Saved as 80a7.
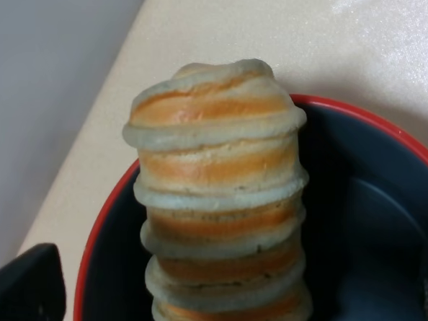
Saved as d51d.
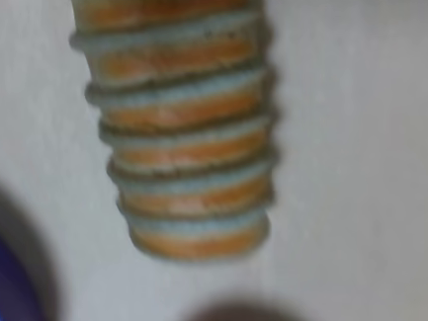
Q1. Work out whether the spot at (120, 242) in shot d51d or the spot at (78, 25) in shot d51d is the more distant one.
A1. the spot at (120, 242) in shot d51d

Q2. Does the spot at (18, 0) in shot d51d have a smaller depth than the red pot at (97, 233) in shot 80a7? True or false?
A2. false

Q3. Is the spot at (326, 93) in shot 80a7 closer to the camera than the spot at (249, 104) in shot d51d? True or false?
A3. false

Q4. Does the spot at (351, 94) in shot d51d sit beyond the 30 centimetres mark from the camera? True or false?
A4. false

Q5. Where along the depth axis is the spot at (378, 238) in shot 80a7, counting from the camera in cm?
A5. around 19.5 centimetres

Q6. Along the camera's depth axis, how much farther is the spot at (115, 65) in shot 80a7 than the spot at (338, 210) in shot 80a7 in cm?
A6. around 10.5 centimetres

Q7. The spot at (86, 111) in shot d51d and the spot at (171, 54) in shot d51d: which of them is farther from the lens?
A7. the spot at (86, 111) in shot d51d

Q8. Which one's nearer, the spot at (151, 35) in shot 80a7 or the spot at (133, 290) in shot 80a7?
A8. the spot at (133, 290) in shot 80a7

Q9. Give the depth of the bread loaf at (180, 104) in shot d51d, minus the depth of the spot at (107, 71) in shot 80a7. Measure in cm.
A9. -11.6 centimetres

